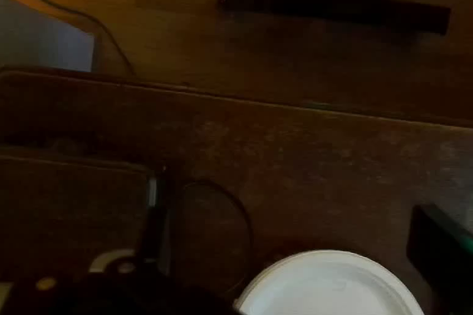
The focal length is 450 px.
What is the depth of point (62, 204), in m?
0.49
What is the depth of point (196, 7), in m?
1.64
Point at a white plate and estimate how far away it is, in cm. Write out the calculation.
Pixel: (334, 287)
Opposite edges: (245, 287), (407, 287)
Apparent span = 407 − 245 = 162 px
True span ≈ 20.1 cm
Depth = focal length × true span / apparent span = 450 × 20.1 / 162 = 55.8 cm
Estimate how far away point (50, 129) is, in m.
0.61
